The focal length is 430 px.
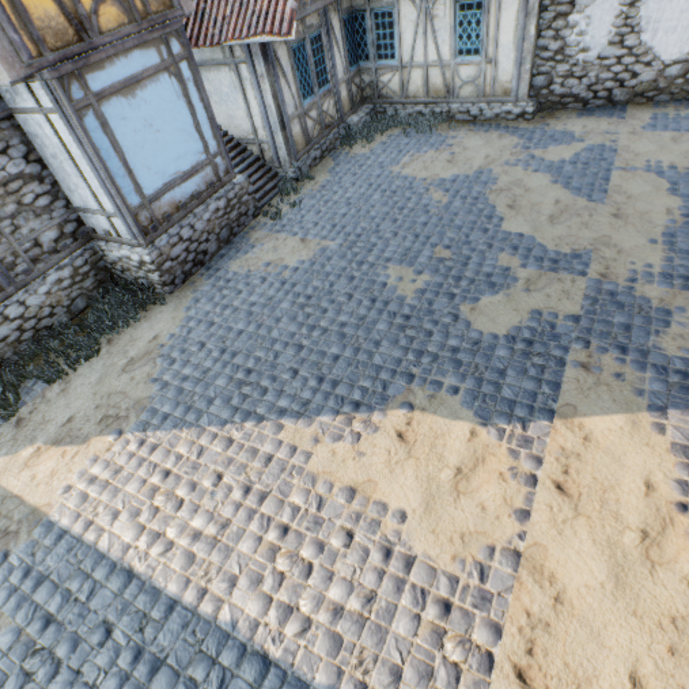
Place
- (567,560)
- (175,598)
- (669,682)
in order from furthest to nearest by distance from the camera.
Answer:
(175,598)
(567,560)
(669,682)

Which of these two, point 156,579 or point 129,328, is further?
point 129,328

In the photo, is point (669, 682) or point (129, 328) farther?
point (129, 328)

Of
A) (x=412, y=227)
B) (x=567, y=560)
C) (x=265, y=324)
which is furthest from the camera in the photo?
(x=412, y=227)

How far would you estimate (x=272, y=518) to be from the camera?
530cm

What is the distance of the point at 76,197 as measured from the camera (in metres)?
8.64

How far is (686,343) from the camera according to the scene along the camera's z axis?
6144 mm

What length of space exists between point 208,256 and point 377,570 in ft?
25.0

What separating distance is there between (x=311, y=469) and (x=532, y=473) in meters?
2.75

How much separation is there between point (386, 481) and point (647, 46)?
13095 millimetres

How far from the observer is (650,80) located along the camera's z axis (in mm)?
11734

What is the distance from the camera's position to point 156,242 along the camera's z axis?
8.78 meters

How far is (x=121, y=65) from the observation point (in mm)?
7640

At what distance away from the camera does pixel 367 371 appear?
6764 mm

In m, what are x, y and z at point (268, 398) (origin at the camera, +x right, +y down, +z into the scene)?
(-1.17, 0.85, 6.71)

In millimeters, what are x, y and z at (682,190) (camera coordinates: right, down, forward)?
(6829, -3082, 8821)

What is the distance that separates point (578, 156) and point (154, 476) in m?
11.3

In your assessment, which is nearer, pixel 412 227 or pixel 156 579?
pixel 156 579

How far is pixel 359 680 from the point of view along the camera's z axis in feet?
13.1

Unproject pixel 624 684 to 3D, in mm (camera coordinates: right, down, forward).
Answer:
(2459, 2988, 3658)

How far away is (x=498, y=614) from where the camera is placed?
4181 mm

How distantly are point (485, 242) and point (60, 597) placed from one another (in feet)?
28.6

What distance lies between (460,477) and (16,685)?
529 cm
